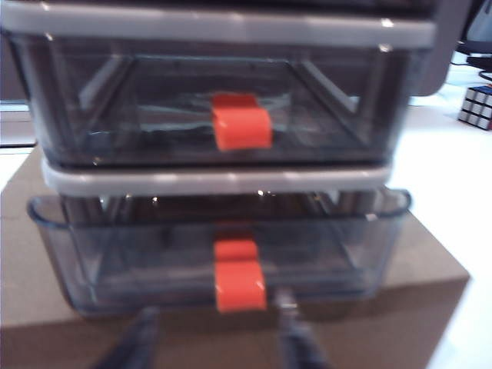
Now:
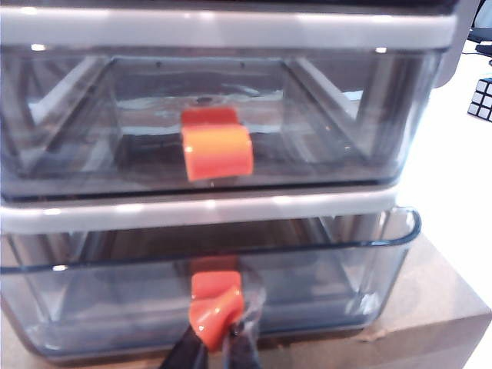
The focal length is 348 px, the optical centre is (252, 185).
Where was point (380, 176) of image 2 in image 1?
[376, 156]
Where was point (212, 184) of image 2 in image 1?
[233, 159]
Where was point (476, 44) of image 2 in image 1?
[466, 56]
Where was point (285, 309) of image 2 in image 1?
[293, 272]
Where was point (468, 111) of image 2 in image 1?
[458, 118]
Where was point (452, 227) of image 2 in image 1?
[441, 223]
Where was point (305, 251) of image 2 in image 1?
[312, 220]
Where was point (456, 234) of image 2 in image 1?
[445, 229]
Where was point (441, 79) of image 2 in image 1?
[434, 88]
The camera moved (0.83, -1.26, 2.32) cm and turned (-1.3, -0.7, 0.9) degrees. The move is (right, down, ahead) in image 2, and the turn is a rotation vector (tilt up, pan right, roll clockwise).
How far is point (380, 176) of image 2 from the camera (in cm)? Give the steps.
In image 1: (376, 156)
Lens distortion: small
With the camera's turn undone = (376, 156) rotated by (1.3, 0.7, -0.9) degrees = (381, 146)
Shift in y = 146 − 176 = -30 px
Pixels from centre = 146 − 185 = -39 px
Depth = (focal length × move down − pixels from centre × move ahead) / shift = (348 × (-1.26) − (-39) × 2.32) / (-30) = (-438.48 − (-90.48)) / (-30) = -348 / (-30) = 11.6 cm
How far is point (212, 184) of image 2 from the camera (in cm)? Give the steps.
In image 1: (233, 159)
Lens distortion: small
With the camera's turn undone = (233, 159) rotated by (1.3, 0.7, -0.9) degrees = (237, 151)
Shift in y = 151 − 184 = -33 px
Pixels from centre = 151 − 185 = -34 px
Depth = (focal length × move down − pixels from centre × move ahead) / shift = (348 × (-1.26) − (-34) × 2.32) / (-33) = (-438.48 − (-78.88)) / (-33) = -359.6 / (-33) = 10.9 cm
